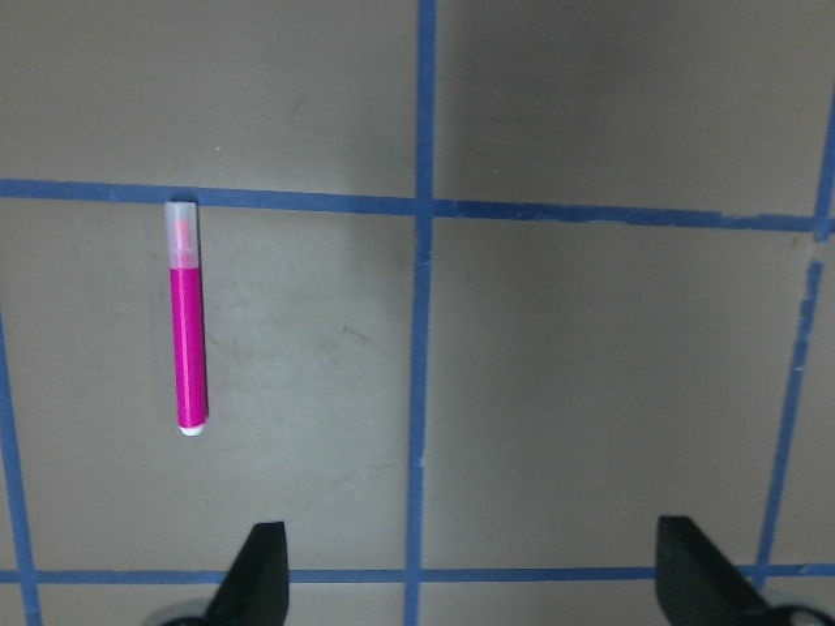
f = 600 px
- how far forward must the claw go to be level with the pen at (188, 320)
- The pen at (188, 320) is 17.9 cm ahead.
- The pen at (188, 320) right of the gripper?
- No.
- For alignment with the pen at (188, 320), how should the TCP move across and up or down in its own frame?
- It's 14.3 cm left and 3.5 cm up.
